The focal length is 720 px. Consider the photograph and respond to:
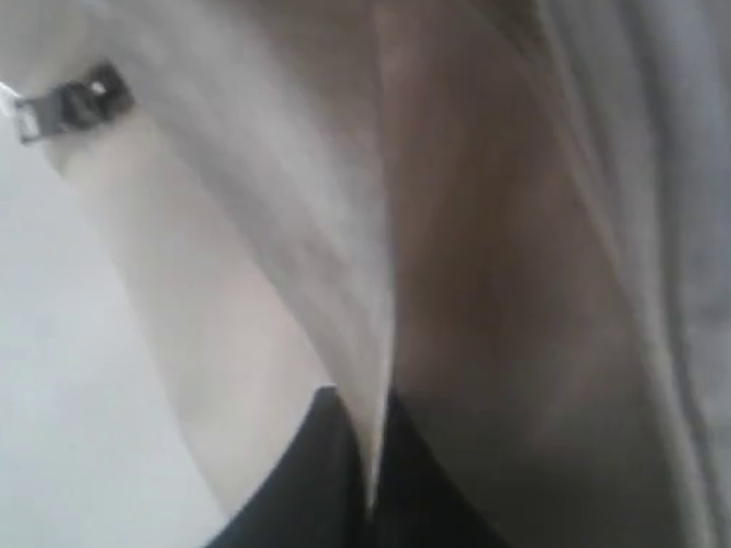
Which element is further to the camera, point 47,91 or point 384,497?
point 47,91

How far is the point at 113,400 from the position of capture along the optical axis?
19.2cm

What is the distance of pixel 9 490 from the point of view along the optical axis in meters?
0.195

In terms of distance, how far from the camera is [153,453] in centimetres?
19.2

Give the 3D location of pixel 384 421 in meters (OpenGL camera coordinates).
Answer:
(0.003, -0.022, -0.105)

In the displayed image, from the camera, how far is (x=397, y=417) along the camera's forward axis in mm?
108

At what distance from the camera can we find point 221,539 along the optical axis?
0.246 feet

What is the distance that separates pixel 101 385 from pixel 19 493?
37mm

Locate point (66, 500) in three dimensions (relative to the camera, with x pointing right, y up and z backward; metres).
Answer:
(-0.080, -0.061, -0.195)

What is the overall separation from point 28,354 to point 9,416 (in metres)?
0.017

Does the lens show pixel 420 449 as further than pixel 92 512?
No

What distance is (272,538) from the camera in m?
0.075

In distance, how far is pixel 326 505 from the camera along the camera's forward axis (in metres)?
0.083

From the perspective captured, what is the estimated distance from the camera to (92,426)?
193 millimetres

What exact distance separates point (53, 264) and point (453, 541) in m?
0.150

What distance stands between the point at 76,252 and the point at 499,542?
0.490 feet

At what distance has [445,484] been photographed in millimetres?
90

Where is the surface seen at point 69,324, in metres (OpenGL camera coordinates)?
(-0.079, -0.013, -0.192)

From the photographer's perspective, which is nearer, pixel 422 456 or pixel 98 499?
pixel 422 456

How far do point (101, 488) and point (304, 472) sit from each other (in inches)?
4.95

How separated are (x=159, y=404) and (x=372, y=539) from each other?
0.378 ft
